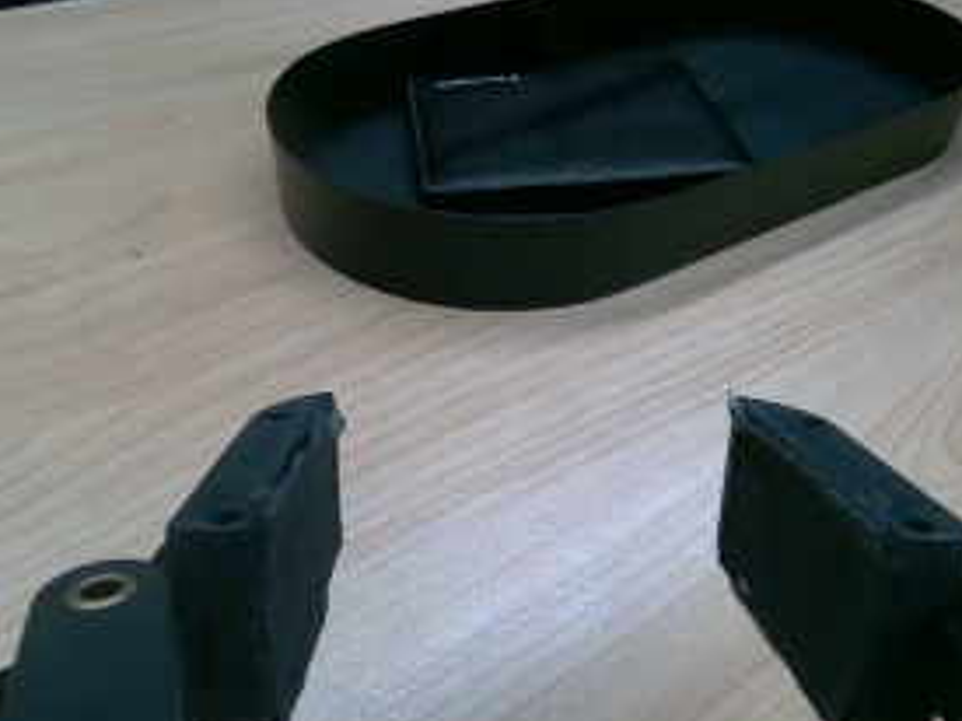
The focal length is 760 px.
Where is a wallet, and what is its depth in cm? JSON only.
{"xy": [575, 124], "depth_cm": 26.3}
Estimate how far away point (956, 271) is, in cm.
24.1
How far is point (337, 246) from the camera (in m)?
0.229
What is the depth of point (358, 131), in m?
0.298
